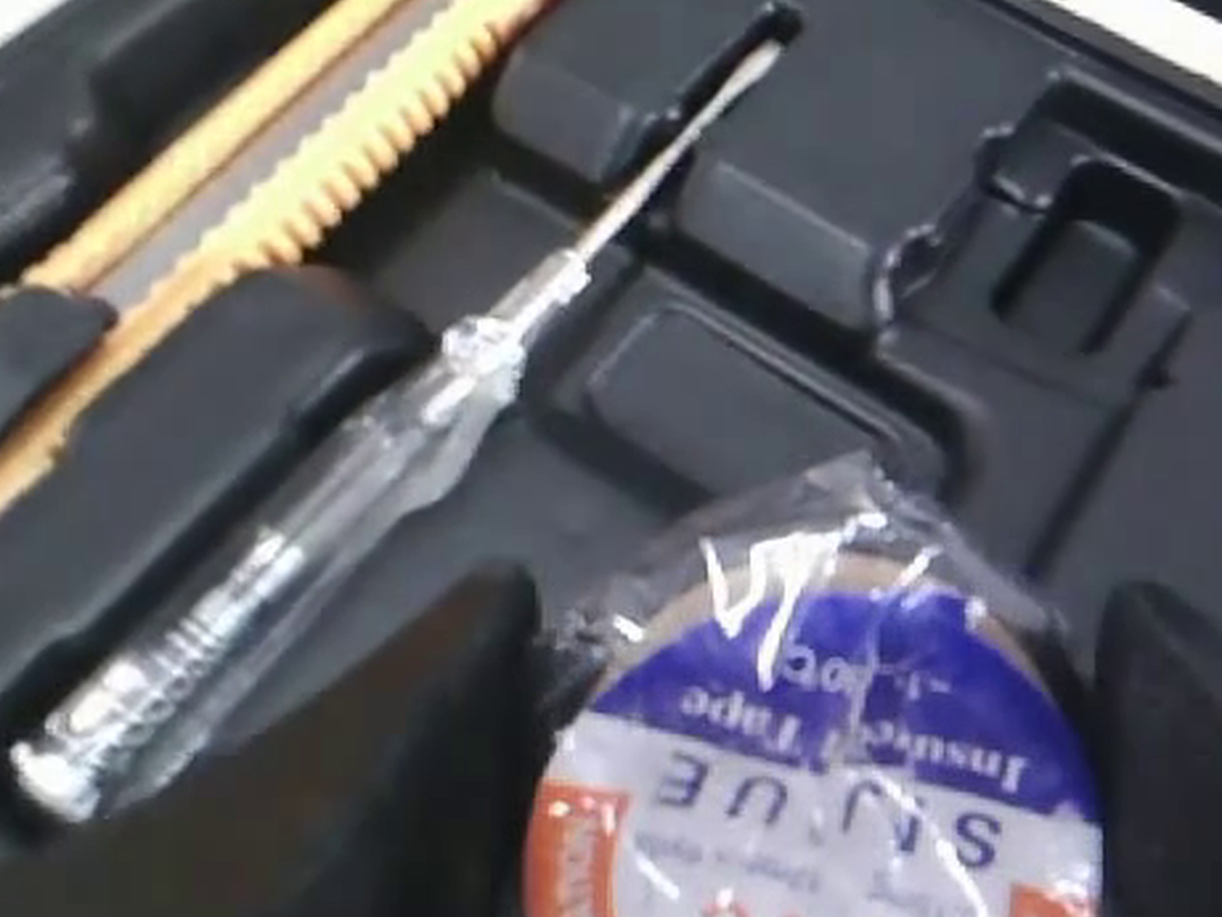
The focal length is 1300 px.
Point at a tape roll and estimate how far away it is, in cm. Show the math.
Location: (820, 783)
Endpoints: (555, 740), (1080, 740)
Span in the image = 1080 - 555 = 525 px
Real span ≈ 4.3 cm
Distance from the camera = focal length · real span / span in the image = 1300 · 4.3 / 525 = 10.6 cm
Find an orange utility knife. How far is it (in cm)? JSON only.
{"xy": [284, 131], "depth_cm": 18.8}
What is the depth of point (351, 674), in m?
0.093
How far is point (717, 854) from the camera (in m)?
0.101
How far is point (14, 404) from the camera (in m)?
0.158
